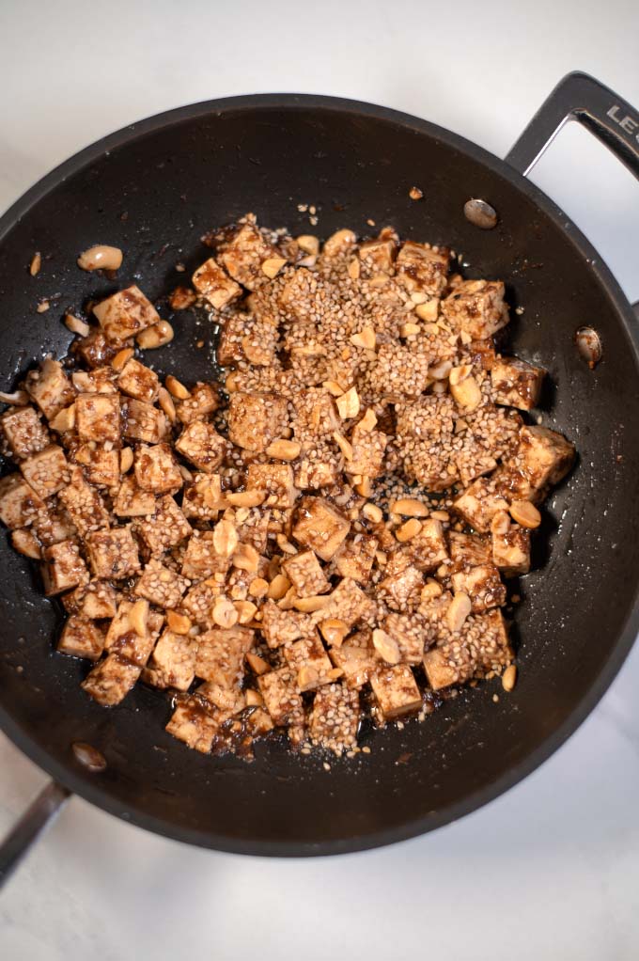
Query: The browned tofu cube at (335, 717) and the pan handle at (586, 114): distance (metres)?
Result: Approximately 0.262 metres.
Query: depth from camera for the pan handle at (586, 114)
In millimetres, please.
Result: Approximately 460 millimetres.
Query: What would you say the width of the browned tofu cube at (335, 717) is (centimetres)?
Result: Approximately 2.0 centimetres.
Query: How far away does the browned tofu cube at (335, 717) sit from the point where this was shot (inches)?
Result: Approximately 18.8 inches.
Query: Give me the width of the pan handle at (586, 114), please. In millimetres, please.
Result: Approximately 54 millimetres.
